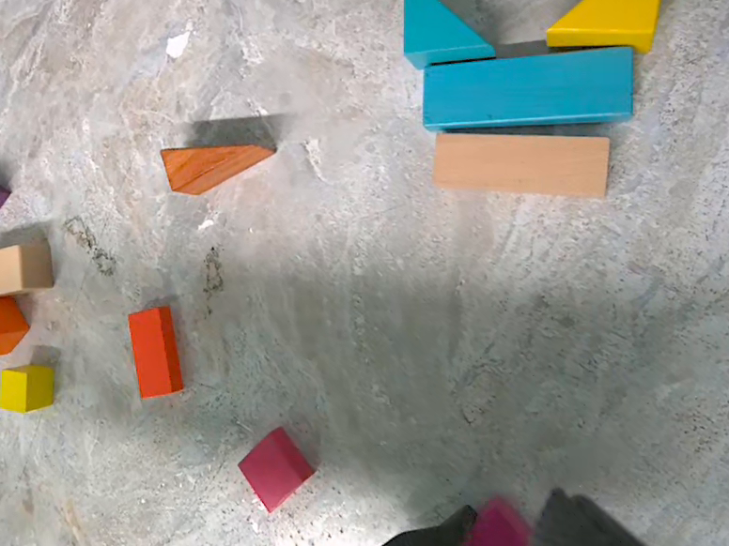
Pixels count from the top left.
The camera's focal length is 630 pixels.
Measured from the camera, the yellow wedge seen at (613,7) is 305 millimetres away.
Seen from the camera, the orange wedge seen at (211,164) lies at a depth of 345 millimetres.
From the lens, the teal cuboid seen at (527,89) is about 318 millimetres away.
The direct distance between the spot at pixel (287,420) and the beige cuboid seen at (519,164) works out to 173 millimetres.
